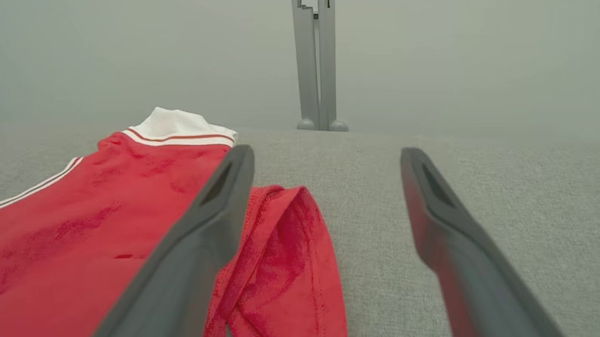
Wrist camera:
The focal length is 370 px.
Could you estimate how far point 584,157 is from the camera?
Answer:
37.4 centimetres.
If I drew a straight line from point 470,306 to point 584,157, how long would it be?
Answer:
41.0 centimetres.
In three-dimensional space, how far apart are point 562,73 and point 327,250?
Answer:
59.6 centimetres.
